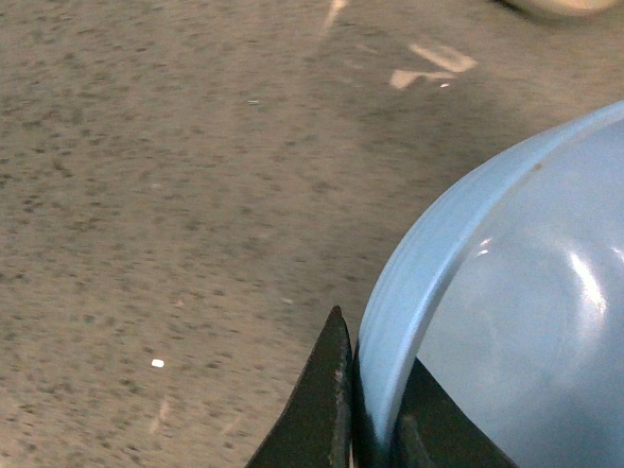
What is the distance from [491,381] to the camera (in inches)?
5.33

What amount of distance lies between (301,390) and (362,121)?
0.142 meters

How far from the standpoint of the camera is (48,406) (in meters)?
0.140

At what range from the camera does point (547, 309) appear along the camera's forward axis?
13.7 cm

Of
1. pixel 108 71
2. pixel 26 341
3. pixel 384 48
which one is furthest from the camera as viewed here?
pixel 384 48

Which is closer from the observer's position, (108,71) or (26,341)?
(26,341)

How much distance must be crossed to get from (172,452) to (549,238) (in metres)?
0.146

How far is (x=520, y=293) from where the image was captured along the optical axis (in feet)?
0.442

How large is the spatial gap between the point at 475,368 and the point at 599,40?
22.2 cm

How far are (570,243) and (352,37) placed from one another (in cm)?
12.9

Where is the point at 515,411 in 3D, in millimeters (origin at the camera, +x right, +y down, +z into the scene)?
(66, 58, 137)

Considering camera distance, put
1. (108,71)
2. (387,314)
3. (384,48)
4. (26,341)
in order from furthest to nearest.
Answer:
(384,48)
(108,71)
(26,341)
(387,314)

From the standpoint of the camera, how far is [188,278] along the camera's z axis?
6.25 inches

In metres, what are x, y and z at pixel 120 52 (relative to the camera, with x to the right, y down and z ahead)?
(-0.074, -0.070, 0.163)

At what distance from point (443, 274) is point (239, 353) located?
0.112m

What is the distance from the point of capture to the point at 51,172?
0.150 m

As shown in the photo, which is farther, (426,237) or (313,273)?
(313,273)

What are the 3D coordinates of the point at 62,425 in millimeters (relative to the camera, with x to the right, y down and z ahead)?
(-84, 64, 140)

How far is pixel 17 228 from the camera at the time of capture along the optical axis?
144 mm

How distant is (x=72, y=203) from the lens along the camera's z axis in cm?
15.0

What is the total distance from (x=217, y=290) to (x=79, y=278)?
0.048 meters

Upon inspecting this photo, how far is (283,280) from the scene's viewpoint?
0.556 feet

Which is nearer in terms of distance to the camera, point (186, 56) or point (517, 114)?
point (186, 56)
